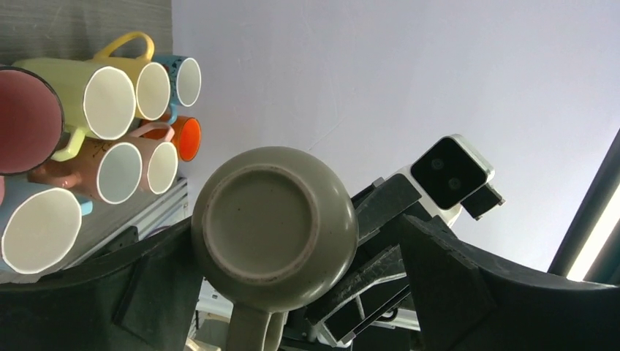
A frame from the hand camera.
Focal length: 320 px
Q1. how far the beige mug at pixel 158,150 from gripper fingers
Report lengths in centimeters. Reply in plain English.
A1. Distance from the claw tips to the beige mug at pixel 158,150 is estimated at 41.4 centimeters.

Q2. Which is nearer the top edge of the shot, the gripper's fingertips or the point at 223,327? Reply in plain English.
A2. The gripper's fingertips are nearer the top of the shot than the point at 223,327.

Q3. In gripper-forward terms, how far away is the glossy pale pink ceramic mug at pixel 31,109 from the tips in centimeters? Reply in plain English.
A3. Along the tool axis, the glossy pale pink ceramic mug at pixel 31,109 sits beyond the tool tip by 14.5 centimeters.

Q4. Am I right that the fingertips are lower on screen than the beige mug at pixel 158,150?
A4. Yes.

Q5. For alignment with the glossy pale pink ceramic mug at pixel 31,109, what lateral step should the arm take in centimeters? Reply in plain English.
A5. I need to move sideways to line up with the glossy pale pink ceramic mug at pixel 31,109, and the move is 24.8 centimeters left.

